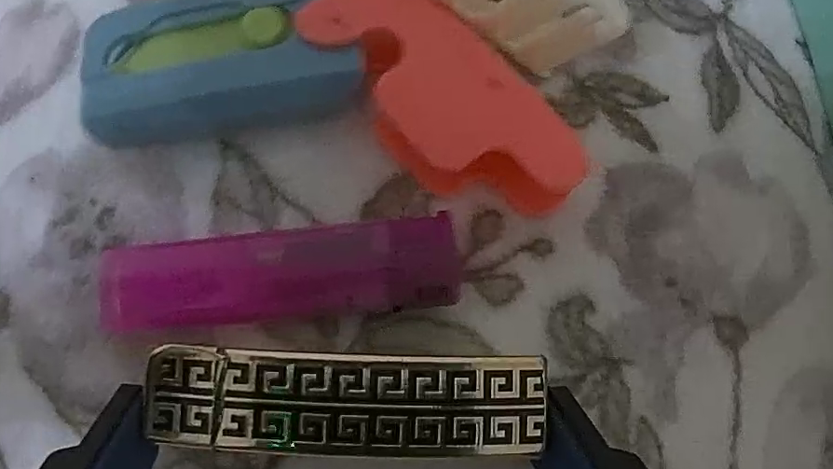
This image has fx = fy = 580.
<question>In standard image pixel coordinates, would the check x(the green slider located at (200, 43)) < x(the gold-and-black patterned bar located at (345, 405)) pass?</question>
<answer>yes</answer>
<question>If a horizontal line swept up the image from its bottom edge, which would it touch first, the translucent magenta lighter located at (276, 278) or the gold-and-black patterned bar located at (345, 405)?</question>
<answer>the gold-and-black patterned bar</answer>
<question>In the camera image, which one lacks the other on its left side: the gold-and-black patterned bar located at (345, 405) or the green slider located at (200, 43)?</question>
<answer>the green slider</answer>
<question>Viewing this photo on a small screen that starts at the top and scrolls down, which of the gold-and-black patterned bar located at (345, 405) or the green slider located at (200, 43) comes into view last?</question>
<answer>the gold-and-black patterned bar</answer>
